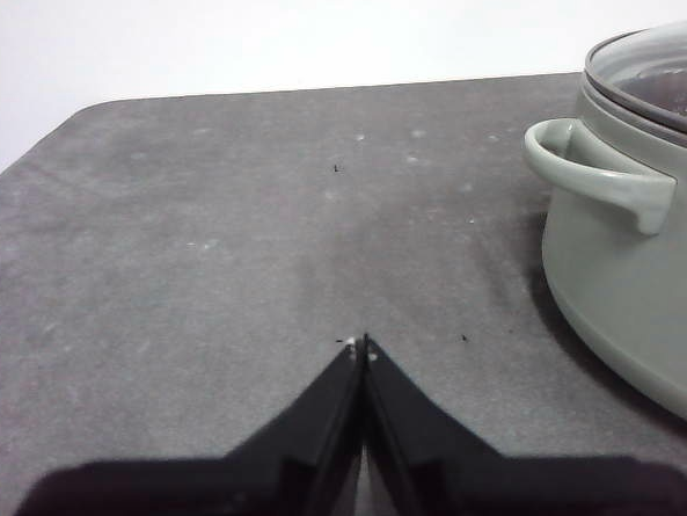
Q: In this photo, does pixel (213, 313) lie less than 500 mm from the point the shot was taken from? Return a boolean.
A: True
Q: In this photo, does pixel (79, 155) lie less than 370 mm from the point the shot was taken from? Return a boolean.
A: False
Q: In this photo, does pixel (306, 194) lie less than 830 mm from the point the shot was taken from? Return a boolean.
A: True
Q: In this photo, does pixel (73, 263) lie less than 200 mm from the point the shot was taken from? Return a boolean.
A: False
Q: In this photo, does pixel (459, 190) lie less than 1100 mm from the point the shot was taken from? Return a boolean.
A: True
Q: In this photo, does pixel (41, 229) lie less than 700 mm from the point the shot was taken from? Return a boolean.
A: True
